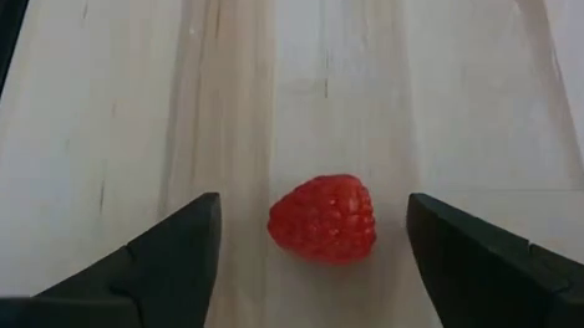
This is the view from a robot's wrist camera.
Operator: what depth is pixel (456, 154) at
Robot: It's roughly 0.121 meters from the lens.
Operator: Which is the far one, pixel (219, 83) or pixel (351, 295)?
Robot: Looks like pixel (219, 83).
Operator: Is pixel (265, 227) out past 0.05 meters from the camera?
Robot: yes
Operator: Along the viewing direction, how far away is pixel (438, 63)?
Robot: Its depth is about 0.130 meters.
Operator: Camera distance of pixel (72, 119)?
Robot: Close to 0.137 meters.
